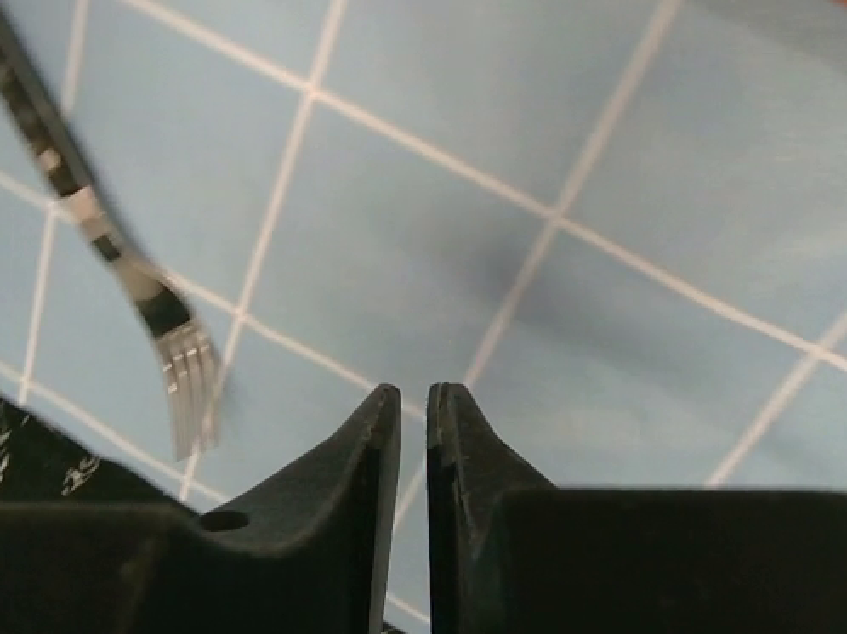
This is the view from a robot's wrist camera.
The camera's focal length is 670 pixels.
The axial distance from the jaws to the fork is 6.7 centimeters.
For the fingers to line up with the fork, the hand should shift 8.8 centimeters left.
